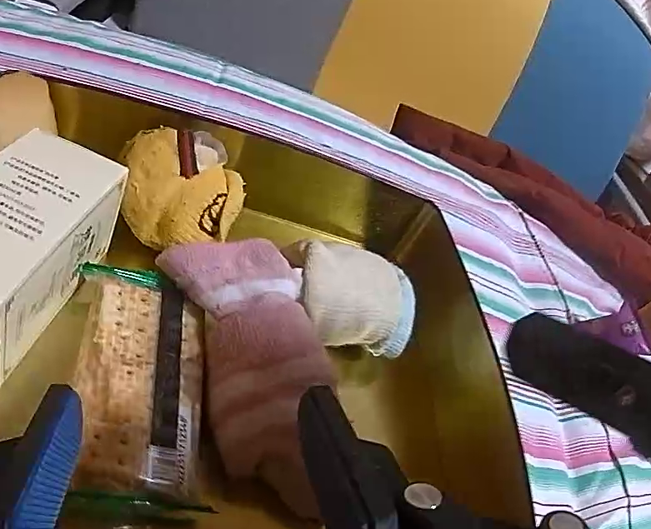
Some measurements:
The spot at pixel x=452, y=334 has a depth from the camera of 27 cm.
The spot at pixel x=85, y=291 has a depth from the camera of 21 cm.
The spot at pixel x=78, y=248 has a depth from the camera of 18 cm.
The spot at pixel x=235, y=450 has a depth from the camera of 18 cm.
